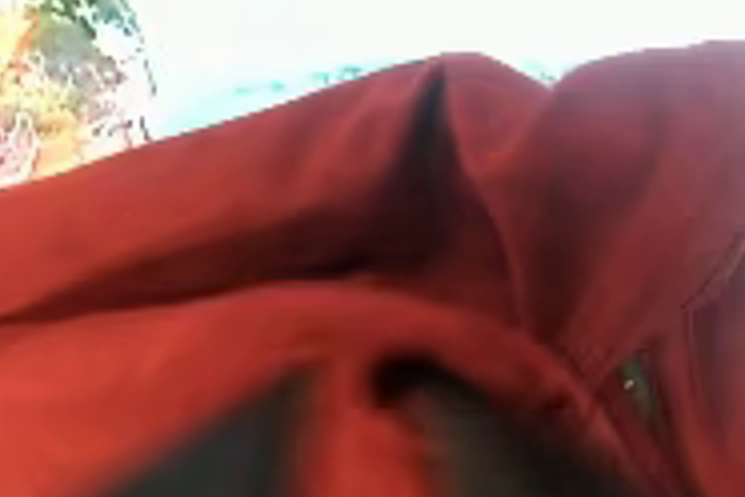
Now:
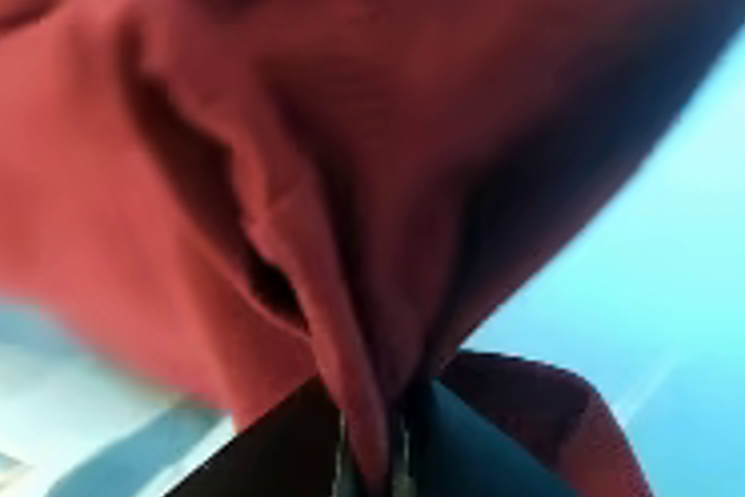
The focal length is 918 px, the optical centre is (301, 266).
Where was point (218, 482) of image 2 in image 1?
on the gripper
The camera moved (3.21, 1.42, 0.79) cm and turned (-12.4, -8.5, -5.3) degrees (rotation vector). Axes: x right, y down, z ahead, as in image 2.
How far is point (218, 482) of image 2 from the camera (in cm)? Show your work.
Same point in image 1: it moves with the camera, so can't triangulate
Depth ≈ 11.7 cm
